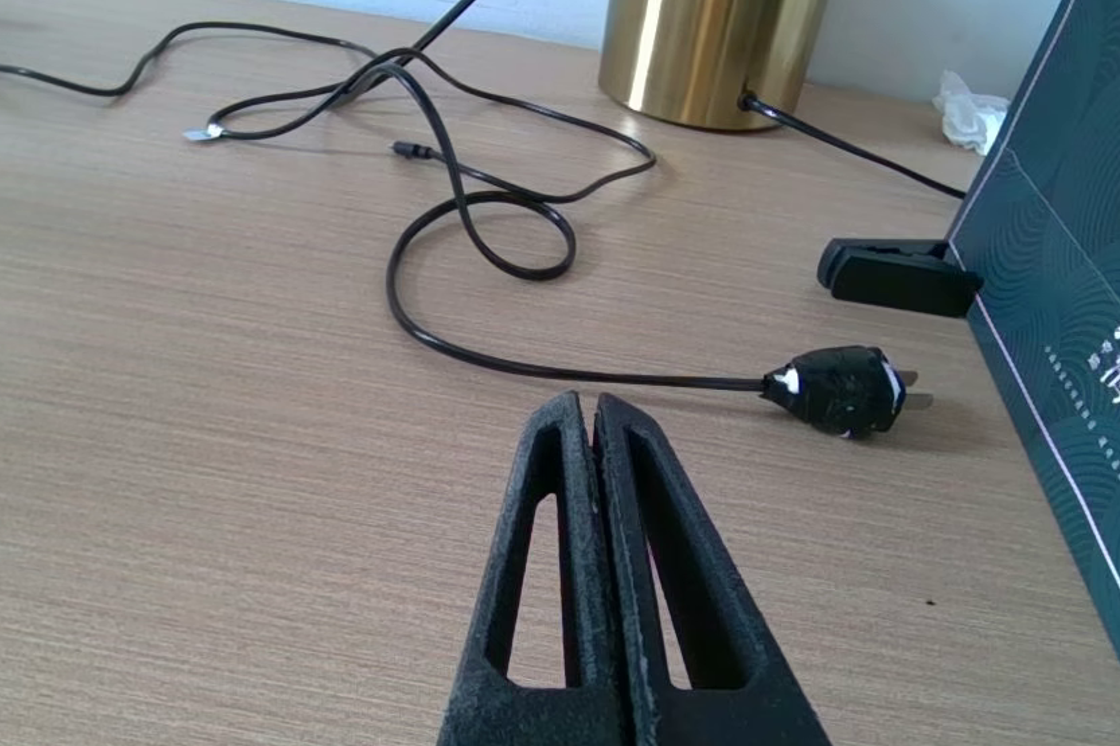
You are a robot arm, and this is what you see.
Input: how long the plug at (838, 386) in real life
Output: About 4.9 cm
Input: is the plug at (838, 386) thinner than 1.8 cm across
Reply YES or NO.
Output: NO
Input: Give me the depth of the plug at (838, 386).
Output: About 30.9 cm
